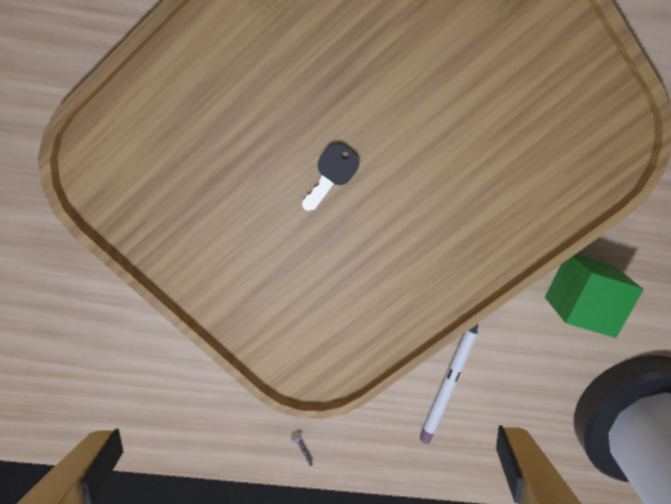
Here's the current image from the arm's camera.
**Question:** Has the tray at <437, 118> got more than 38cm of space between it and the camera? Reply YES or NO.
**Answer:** NO

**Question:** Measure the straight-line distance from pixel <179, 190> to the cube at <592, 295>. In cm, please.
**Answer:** about 23.2cm

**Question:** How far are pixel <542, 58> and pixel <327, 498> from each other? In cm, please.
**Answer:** about 163.3cm

